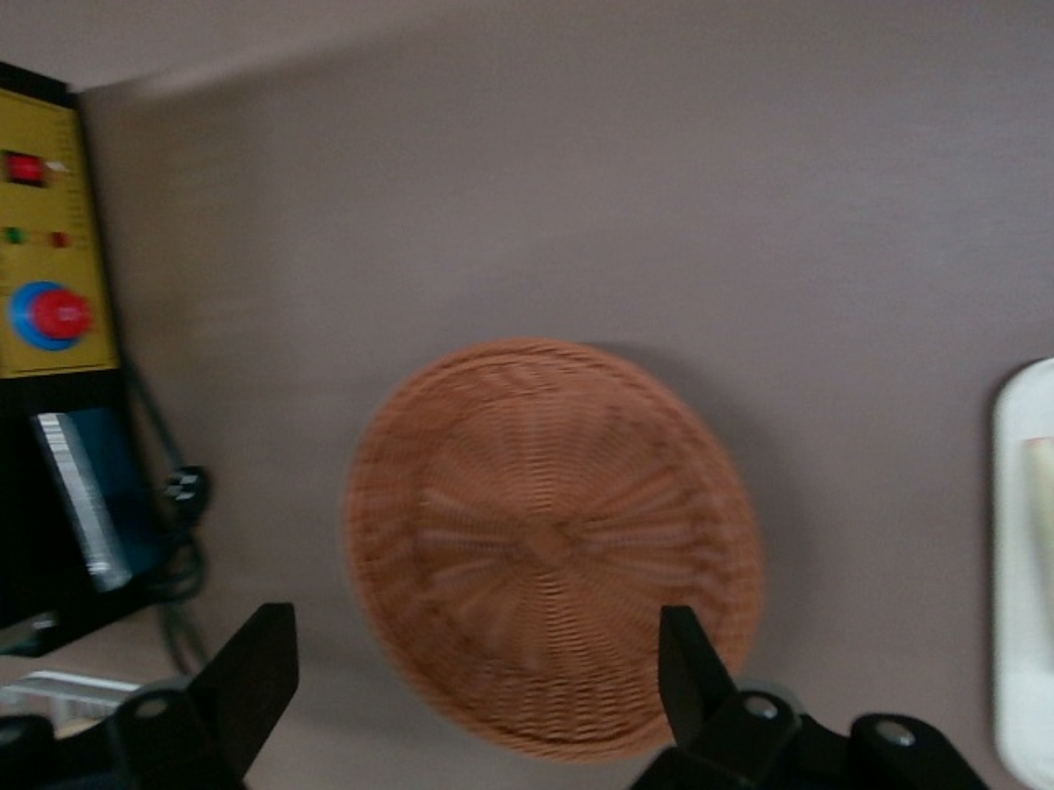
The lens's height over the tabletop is 43.7 cm.
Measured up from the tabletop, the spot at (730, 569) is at 4.4 cm.
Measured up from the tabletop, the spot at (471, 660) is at 2.5 cm.
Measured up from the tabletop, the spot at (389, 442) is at 4.6 cm.
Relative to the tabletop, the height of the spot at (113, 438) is 3.5 cm.
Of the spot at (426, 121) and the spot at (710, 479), the spot at (426, 121) is lower.
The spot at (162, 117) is 0.0 cm above the tabletop.
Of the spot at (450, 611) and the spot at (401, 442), the spot at (450, 611) is lower.
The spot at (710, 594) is 3.2 cm above the tabletop.
